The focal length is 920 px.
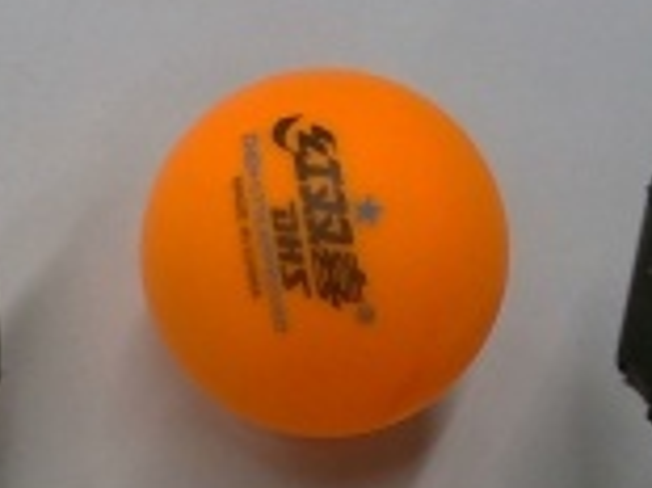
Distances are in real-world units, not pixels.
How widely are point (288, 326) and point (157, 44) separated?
67 mm

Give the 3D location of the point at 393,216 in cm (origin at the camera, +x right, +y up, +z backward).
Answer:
(0.6, 0.2, -8.5)

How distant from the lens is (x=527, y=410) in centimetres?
12.3

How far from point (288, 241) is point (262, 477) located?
4.0 cm

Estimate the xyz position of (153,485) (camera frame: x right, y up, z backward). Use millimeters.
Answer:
(-21, -29, -107)

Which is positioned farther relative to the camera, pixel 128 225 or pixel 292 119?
pixel 128 225

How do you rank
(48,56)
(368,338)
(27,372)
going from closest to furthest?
(368,338) → (27,372) → (48,56)

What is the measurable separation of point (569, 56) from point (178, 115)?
64 mm

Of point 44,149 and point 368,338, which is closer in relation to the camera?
point 368,338

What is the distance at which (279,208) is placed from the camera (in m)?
0.08

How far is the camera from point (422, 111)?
0.09m

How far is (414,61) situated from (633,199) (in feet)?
0.13

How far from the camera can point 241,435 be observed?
0.370 feet

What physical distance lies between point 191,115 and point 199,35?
14mm

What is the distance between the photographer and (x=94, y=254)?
0.12m

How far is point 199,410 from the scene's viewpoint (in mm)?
113

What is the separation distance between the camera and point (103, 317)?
11.5 centimetres

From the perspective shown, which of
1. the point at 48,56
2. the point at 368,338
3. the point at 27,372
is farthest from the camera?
the point at 48,56

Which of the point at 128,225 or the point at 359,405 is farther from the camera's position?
the point at 128,225

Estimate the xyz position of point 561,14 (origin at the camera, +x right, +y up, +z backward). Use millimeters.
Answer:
(38, 37, -156)

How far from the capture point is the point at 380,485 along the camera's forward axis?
114mm

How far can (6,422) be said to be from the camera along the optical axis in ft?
0.35

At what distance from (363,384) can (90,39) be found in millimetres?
74
